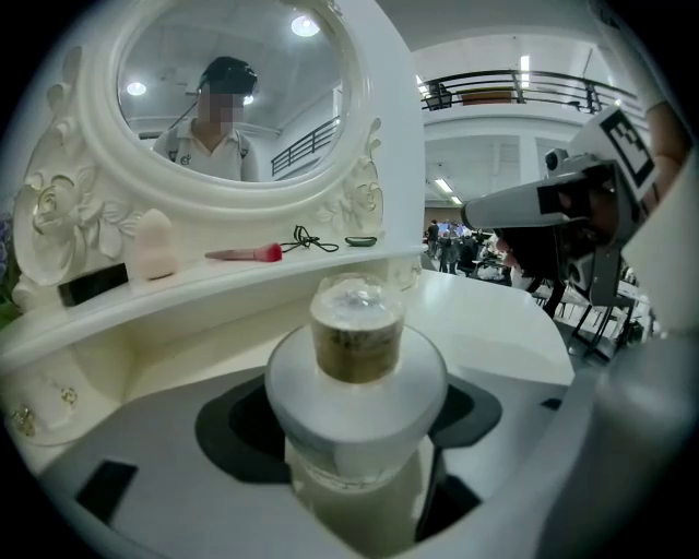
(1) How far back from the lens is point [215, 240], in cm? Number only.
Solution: 16.6
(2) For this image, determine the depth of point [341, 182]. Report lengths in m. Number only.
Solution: 0.292
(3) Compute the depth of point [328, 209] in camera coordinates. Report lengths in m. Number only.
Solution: 0.292
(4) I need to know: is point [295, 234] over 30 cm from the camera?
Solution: Nope
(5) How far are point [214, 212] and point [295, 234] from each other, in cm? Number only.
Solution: 11.9
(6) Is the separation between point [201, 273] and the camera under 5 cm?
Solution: Nope
